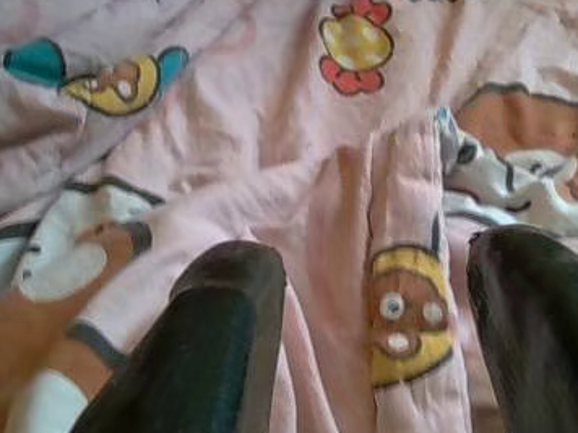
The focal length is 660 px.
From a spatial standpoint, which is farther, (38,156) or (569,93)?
(569,93)

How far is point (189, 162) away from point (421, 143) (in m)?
0.150

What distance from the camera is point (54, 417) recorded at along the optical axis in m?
0.257

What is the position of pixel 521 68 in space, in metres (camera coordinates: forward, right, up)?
(0.529, 0.195, 0.124)

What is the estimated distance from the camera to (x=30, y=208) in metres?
0.404

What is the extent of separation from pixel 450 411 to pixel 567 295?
23.4cm

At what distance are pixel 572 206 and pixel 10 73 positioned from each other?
0.358 metres

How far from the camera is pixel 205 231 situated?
34.7 centimetres

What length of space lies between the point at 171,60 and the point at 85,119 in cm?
8.1

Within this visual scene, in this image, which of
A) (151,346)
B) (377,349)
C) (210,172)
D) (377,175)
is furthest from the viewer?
(210,172)

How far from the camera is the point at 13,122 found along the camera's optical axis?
407 millimetres

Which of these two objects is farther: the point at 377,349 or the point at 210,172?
the point at 210,172

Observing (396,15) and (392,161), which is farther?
(396,15)

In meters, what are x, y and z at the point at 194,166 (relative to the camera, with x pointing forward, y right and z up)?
(0.422, -0.060, 0.032)

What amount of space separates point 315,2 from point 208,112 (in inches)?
7.95

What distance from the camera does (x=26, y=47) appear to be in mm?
429

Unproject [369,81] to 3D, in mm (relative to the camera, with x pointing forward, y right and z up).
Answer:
(518, 64, 108)

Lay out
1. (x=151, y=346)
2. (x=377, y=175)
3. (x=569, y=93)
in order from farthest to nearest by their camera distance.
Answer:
1. (x=569, y=93)
2. (x=377, y=175)
3. (x=151, y=346)

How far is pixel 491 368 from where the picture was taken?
95 mm

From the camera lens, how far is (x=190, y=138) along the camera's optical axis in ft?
1.436

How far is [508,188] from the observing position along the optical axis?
1.344 ft

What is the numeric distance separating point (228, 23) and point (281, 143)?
0.135m

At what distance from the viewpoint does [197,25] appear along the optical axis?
19.86 inches
